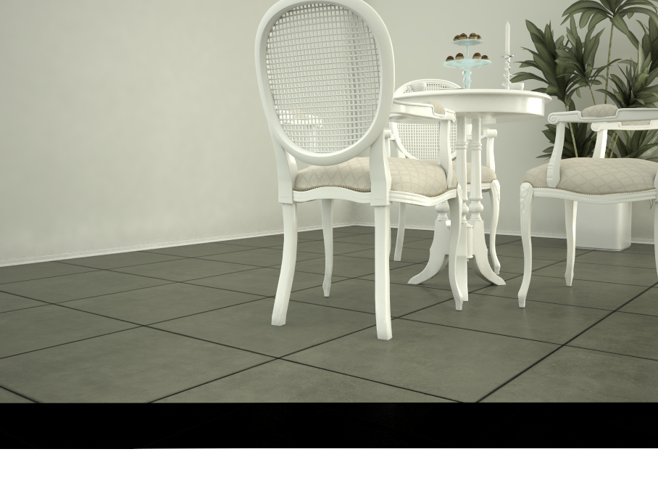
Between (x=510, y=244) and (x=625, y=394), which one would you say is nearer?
(x=625, y=394)

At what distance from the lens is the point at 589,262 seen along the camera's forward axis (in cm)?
361

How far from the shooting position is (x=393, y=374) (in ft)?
5.47

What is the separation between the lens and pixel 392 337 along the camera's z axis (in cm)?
203

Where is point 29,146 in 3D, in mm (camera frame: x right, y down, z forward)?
(-1696, -570, 3603)

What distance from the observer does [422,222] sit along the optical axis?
18.6ft

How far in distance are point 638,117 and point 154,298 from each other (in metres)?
1.95

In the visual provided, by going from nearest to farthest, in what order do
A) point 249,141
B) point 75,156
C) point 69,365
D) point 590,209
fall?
point 69,365
point 75,156
point 590,209
point 249,141

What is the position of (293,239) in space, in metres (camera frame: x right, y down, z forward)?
(-0.12, -0.03, 2.18)

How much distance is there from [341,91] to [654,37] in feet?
8.84

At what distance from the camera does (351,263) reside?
11.8 feet

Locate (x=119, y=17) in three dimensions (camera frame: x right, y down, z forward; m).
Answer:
(-1.33, -1.45, 3.97)

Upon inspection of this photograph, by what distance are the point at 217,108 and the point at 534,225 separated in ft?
8.58

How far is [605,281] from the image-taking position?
3.03 metres

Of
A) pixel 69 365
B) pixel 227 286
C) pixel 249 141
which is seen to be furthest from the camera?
pixel 249 141

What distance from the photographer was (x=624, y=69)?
4.50 m

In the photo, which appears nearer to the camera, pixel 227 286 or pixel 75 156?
pixel 227 286

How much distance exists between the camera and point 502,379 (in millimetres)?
1631

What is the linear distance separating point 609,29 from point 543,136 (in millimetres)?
898

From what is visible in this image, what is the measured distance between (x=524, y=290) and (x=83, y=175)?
272 cm

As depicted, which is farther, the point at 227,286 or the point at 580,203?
the point at 580,203

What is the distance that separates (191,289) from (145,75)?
76.5 inches

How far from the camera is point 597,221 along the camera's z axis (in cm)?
418
